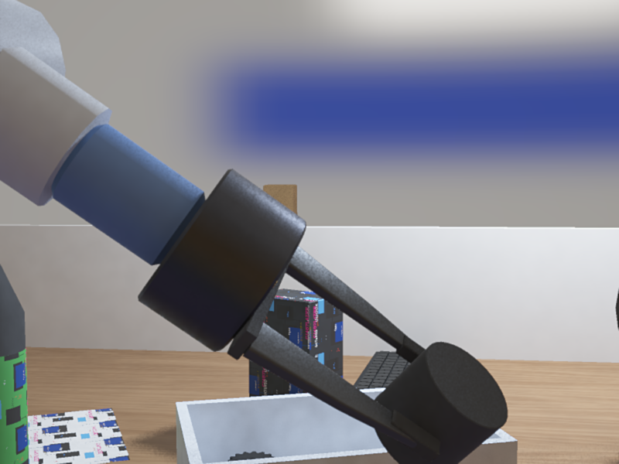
**Question:** depth from camera for point (171,421)
Roughly is fine. Tell me briefly.
**Answer:** It's about 1.0 m away.

**Question:** Depth comparison between the cylinder seen at (445,404) and point (140,386): which is farther? Tell me briefly.
**Answer:** Point (140,386) is further away.

**Question:** Is it the case that point (271,259) lies farther from the camera than point (562,333)? Write 1 for yes and 0 for no.
**Answer:** 0

**Question:** What's the range from the camera to point (330,237)? Roughly is fine. Tell me briefly.
**Answer:** About 1.4 m from the camera.

**Question:** What's the distance from my viewpoint to point (111,284)? Roughly is fine. Tell me briefly.
**Answer:** It's roughly 1.4 m from the lens.

**Question:** Give me the depth of point (610,319). Roughly is fine. Tell me briefly.
**Answer:** Looks like 1.3 m.

